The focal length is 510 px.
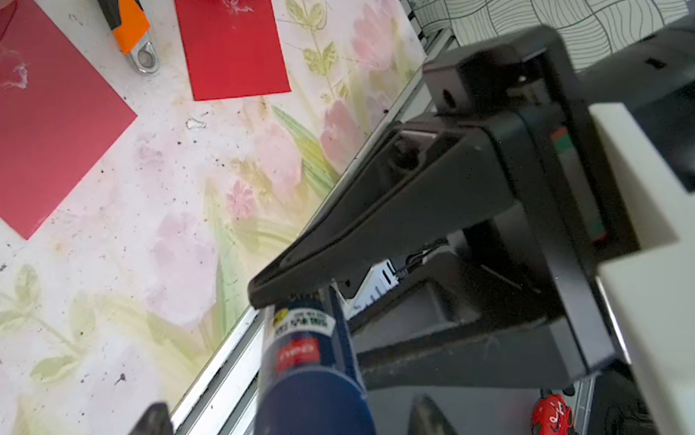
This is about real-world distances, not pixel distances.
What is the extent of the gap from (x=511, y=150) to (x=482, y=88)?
2.7 centimetres

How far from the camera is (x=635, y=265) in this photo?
3.55 inches

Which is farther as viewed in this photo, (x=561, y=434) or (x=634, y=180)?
(x=561, y=434)

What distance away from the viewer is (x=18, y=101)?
292 mm

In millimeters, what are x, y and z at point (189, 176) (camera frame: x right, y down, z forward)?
(-124, -31, 383)

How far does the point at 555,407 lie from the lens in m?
0.728

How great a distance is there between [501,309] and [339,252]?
2.03 inches

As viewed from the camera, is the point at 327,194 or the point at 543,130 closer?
the point at 543,130

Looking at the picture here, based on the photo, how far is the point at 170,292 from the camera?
0.368 meters

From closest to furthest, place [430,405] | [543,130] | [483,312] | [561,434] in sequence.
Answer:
1. [430,405]
2. [543,130]
3. [483,312]
4. [561,434]

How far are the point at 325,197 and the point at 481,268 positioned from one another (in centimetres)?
32.4

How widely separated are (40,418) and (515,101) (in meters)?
0.309

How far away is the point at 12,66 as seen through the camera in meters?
0.289

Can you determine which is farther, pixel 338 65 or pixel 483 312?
pixel 338 65

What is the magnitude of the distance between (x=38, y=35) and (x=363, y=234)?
28.5 cm

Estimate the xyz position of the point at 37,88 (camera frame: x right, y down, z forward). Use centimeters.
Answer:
(-20.0, -7.7, 30.0)

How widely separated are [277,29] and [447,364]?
0.387 meters

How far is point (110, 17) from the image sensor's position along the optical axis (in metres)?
0.332

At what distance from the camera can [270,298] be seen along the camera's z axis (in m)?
0.152

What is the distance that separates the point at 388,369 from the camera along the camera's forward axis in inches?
5.99

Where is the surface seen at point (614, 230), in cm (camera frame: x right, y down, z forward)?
(7.0, 0.2, 14.6)

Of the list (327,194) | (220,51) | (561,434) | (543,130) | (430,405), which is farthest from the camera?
(561,434)

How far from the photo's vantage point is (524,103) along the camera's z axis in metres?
0.141
